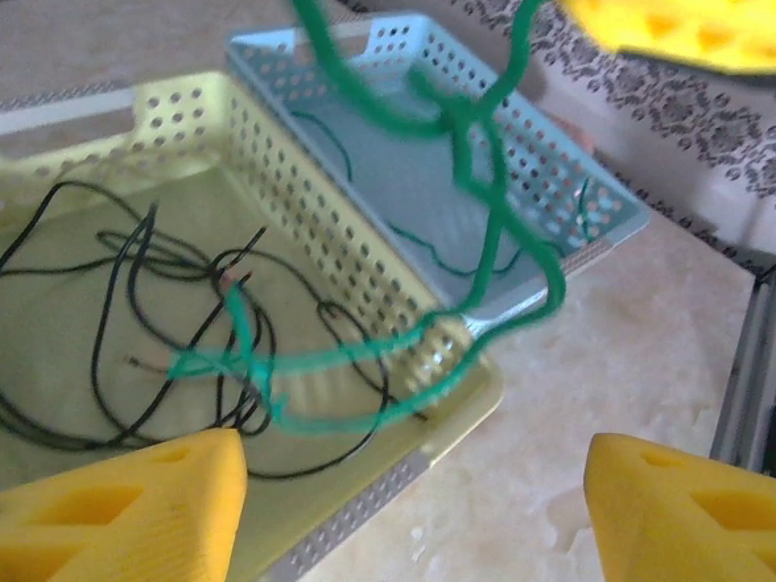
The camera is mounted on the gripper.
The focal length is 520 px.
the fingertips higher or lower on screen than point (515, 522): higher
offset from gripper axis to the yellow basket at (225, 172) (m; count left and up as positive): [+0.149, -0.038]
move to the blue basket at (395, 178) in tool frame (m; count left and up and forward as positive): [+0.018, -0.058, +0.379]
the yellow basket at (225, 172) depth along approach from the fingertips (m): 0.328
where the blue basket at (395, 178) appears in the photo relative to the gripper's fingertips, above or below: above
